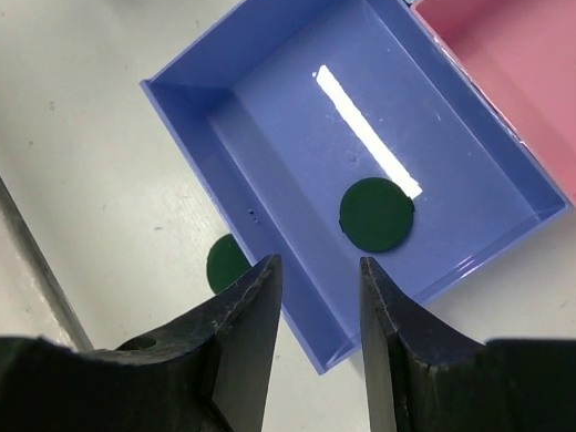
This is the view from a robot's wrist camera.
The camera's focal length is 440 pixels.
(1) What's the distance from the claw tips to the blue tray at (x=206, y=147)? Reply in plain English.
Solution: 19.4 cm from the fingertips.
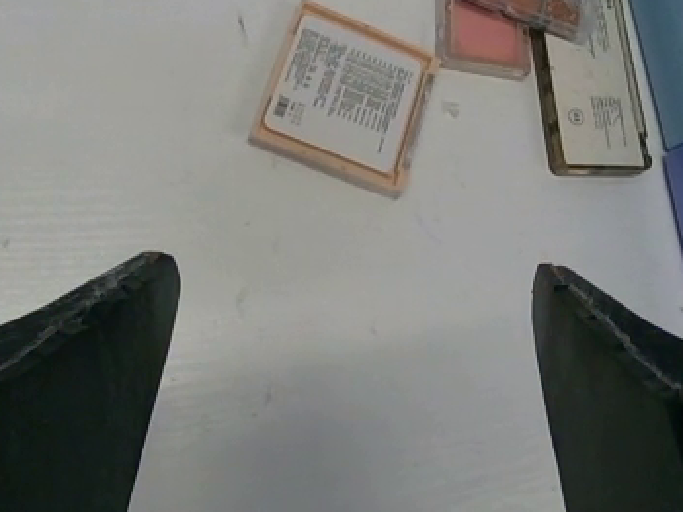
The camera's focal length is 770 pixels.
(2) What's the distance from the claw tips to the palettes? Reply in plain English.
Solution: 19.4 cm from the fingertips.
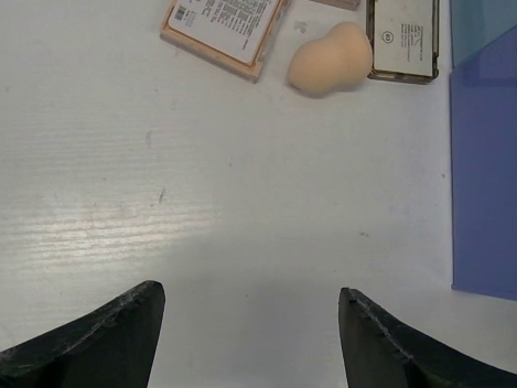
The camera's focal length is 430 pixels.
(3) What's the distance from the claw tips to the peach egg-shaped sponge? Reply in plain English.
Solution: 19.0 cm from the fingertips.
